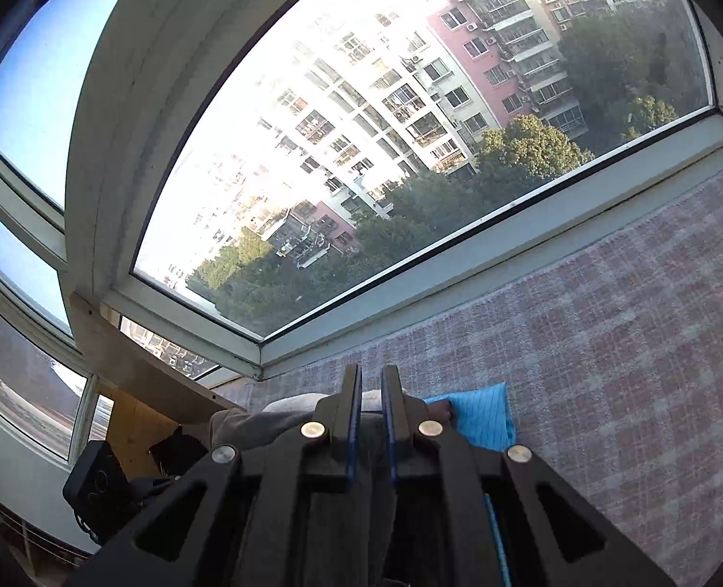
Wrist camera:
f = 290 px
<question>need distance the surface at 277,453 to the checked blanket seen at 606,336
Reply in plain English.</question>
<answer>Roughly 226 mm.</answer>
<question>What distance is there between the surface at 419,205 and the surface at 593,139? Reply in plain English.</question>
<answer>Somewhere around 227 mm.</answer>
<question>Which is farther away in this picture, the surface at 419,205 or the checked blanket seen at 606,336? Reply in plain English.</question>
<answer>That's the surface at 419,205.</answer>
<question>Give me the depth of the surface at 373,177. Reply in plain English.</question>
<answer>Depth: 293 mm.</answer>
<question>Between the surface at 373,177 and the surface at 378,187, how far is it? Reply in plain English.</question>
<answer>Just about 13 mm.</answer>
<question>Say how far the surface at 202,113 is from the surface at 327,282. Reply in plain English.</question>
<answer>277 mm or so.</answer>
